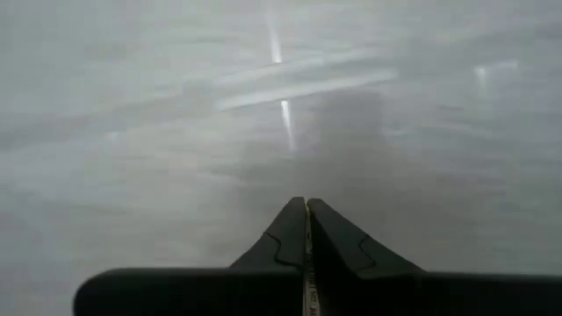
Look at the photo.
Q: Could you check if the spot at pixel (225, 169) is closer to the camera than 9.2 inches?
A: Yes
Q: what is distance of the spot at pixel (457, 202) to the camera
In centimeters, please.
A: 12.2 centimeters, roughly.
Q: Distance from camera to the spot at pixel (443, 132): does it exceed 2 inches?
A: Yes
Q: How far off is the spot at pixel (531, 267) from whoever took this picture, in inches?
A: It's roughly 4.7 inches from the lens.
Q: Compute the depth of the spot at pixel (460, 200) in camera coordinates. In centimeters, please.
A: About 12.1 centimeters.
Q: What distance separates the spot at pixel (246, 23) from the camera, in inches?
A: Close to 5.2 inches.
